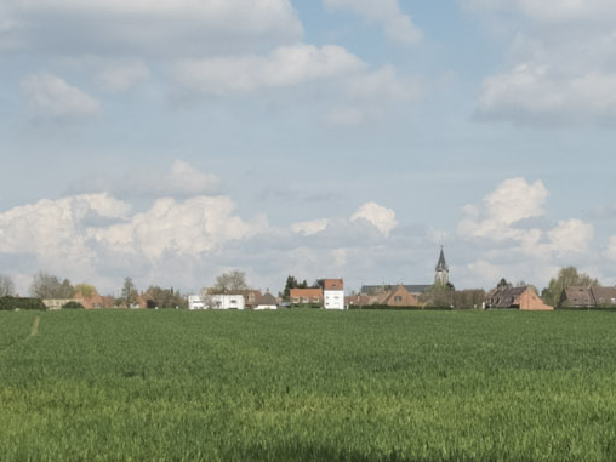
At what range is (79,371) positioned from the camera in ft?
77.2

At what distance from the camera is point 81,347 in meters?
36.0

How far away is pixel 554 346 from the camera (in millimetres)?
30587

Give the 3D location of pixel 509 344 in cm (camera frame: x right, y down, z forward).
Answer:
(569, 320, 3236)

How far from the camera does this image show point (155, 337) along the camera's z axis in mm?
44460

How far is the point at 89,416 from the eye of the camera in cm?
1390

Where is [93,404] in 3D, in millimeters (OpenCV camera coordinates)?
(-2696, 2262, 16431)

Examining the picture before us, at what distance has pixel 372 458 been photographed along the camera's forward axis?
7.87 m

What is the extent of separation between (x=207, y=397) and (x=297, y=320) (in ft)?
182

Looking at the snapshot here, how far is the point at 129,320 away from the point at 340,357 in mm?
48686

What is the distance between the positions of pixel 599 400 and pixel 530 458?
271 inches

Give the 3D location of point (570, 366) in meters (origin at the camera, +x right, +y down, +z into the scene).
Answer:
(5.14, 2.67, 22.42)

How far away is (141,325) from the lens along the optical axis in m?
62.7

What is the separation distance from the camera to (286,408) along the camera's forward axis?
14.8 meters

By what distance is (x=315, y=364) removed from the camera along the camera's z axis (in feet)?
81.1
